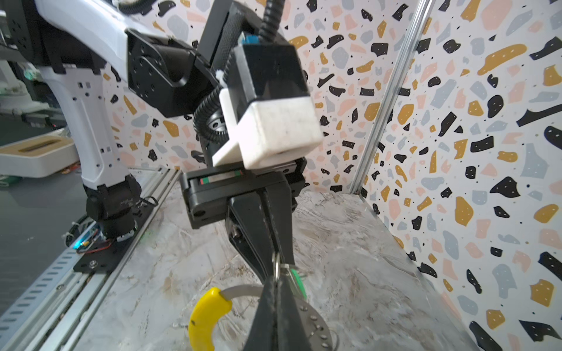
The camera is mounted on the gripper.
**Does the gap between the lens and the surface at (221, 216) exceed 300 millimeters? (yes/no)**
No

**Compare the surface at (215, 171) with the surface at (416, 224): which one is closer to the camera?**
surface at (215, 171)

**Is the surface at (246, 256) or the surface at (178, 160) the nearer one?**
surface at (246, 256)

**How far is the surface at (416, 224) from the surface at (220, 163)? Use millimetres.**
647

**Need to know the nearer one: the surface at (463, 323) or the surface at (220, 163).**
surface at (220, 163)

